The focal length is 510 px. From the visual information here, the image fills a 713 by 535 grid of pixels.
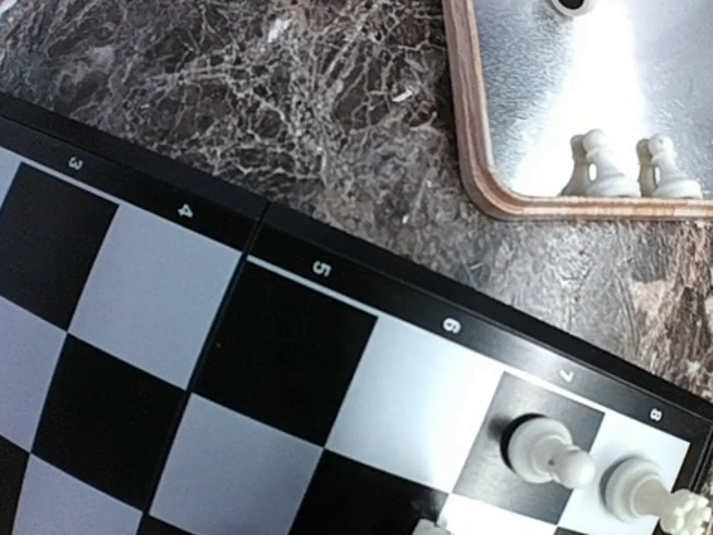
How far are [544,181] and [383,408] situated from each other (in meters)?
0.076

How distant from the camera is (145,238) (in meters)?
0.109

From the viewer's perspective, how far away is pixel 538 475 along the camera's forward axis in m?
0.105

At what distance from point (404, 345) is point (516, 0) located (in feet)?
0.366

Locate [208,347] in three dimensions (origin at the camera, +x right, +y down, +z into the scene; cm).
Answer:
(-3.2, 1.7, 10.8)

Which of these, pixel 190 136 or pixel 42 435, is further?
pixel 190 136

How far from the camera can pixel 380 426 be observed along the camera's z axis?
0.360ft

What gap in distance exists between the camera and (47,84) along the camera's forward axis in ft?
0.413

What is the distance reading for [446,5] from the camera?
0.440 ft

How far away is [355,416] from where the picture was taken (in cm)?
10.9

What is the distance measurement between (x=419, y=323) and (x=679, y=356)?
0.297 ft

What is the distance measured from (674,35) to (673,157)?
56mm

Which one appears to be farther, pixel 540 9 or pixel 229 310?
pixel 540 9

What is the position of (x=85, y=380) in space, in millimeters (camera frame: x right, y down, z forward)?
(-62, 25, 104)

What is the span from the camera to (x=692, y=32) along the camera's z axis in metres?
0.147

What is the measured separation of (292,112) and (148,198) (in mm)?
45

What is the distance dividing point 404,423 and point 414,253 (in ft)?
0.144

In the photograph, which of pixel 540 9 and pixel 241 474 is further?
pixel 540 9

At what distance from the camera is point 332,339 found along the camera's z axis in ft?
0.363

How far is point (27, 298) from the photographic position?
10.5 centimetres

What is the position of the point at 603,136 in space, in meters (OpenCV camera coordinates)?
(0.069, -0.038, 0.130)
